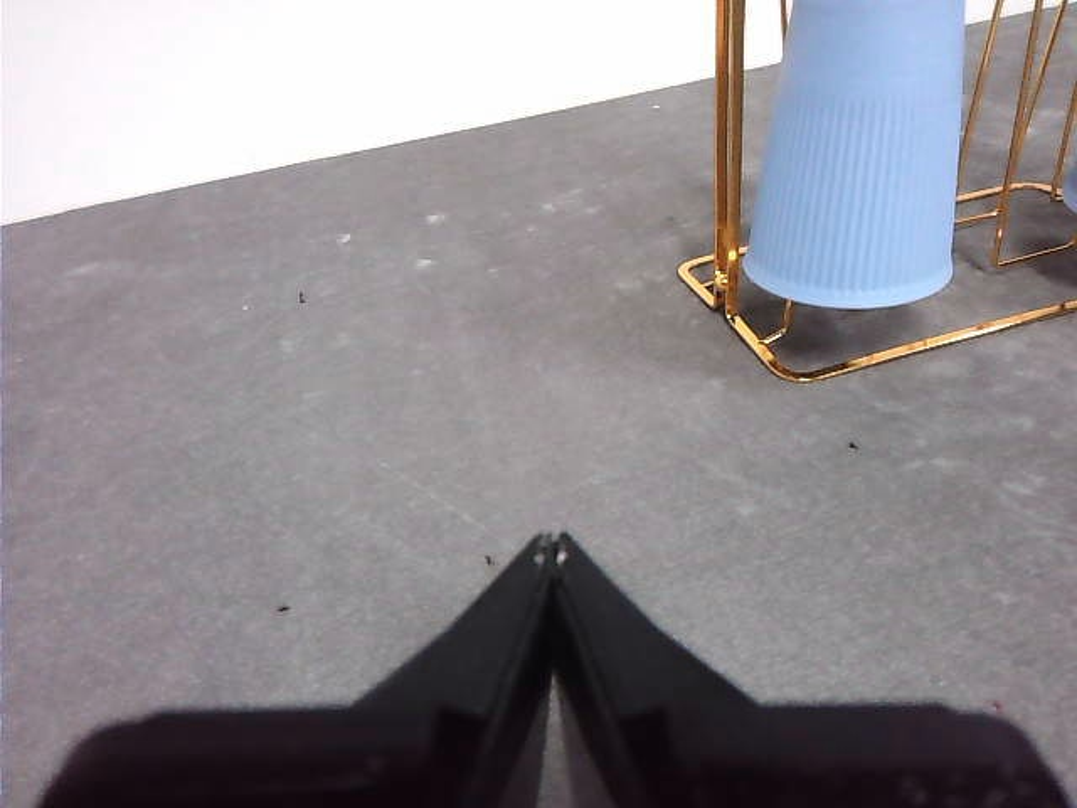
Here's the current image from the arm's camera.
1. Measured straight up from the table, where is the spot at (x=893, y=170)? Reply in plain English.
It's 9.4 cm up.
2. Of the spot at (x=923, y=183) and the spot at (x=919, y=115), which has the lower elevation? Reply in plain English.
The spot at (x=923, y=183) is lower.
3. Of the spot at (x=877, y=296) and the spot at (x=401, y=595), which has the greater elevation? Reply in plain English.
The spot at (x=877, y=296) is higher.
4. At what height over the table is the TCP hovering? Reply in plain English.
I'd estimate 10.3 cm.
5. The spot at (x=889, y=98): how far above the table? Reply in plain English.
Its height is 11.8 cm.
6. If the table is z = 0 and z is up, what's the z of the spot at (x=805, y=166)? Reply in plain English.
Its height is 9.4 cm.
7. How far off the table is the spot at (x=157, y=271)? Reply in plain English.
Its height is 0.0 cm.
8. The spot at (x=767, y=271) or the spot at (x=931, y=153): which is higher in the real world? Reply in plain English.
The spot at (x=931, y=153) is higher.
